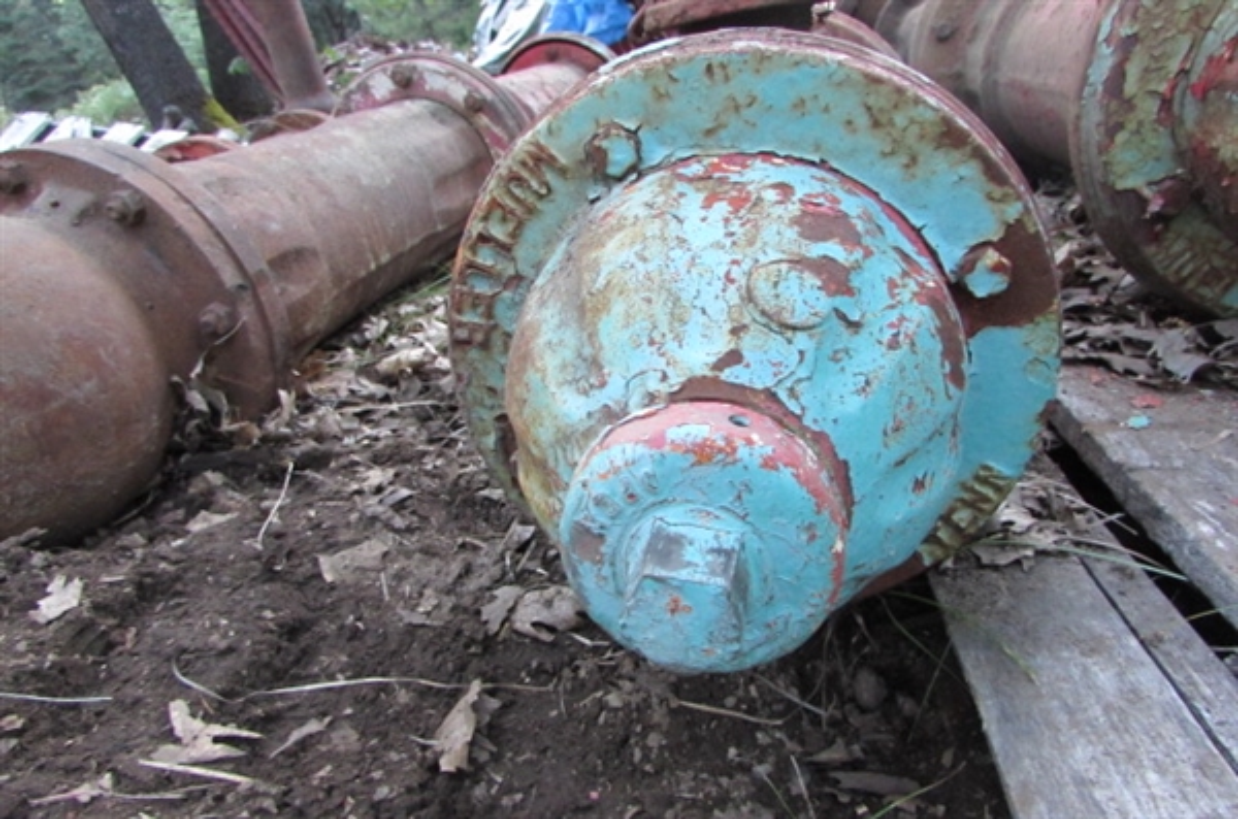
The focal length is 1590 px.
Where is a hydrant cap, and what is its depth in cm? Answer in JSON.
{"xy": [706, 535], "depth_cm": 61.1}
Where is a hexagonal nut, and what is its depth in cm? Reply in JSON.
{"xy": [688, 578], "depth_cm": 60.6}
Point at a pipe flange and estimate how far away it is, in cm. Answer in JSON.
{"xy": [799, 126], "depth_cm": 72.4}
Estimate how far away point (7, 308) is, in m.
0.921
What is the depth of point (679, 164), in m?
0.734
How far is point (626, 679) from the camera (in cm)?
85.0
